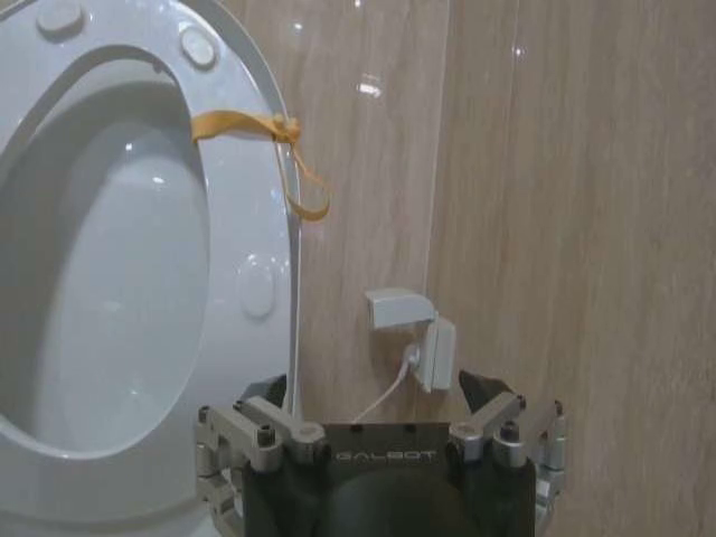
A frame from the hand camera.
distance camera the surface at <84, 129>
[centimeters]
Looks like 37.3 cm.
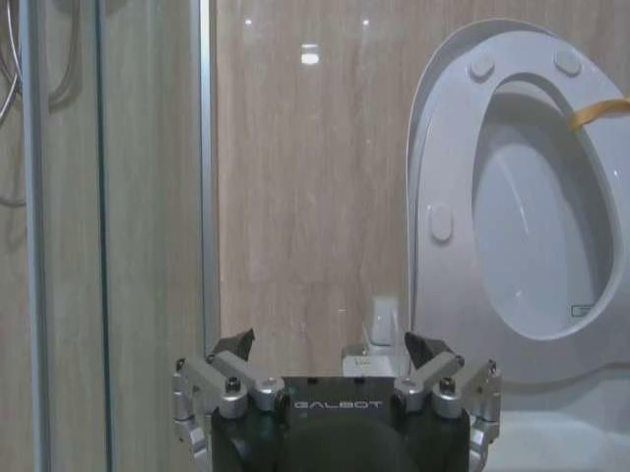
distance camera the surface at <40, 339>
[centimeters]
Looks like 35.7 cm.
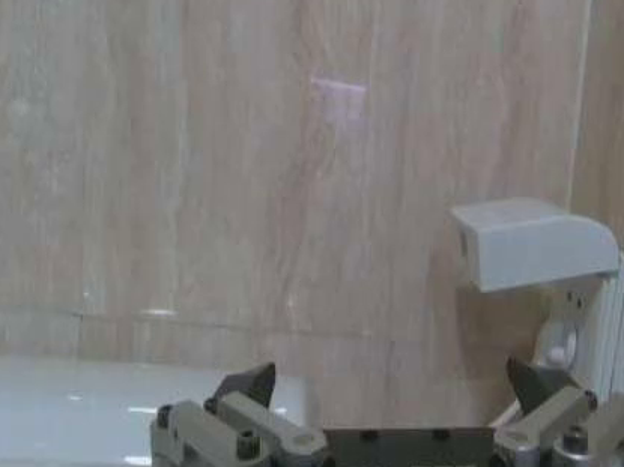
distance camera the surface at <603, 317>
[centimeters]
Looks like 34.4 cm.
